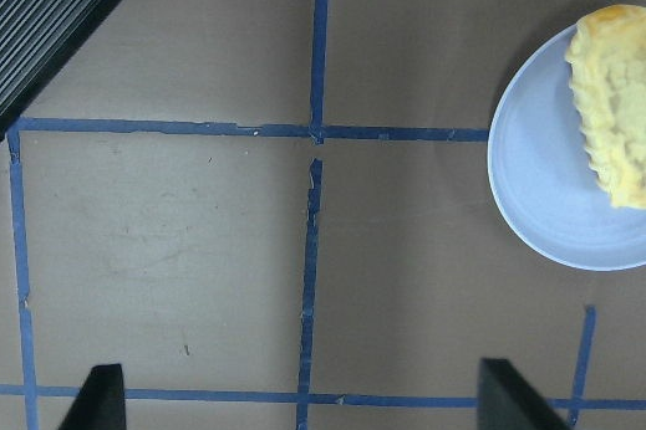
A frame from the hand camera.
Which way should you move, and how far in each direction, so you point directly at the bread at (611, 106)?
=> Right: 234 mm, up: 73 mm.
What is the projected distance from the fingertips to the bread at (611, 106) along the approach direction?
=> 248 mm.
